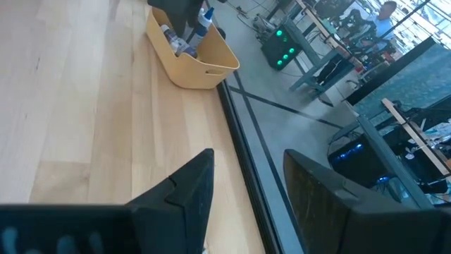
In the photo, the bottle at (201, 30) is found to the left of the gripper.
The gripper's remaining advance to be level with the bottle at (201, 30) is 41.4 cm.
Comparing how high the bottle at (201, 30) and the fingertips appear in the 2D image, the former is higher.
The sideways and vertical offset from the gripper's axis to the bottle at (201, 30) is 6.1 cm left and 7.3 cm up.
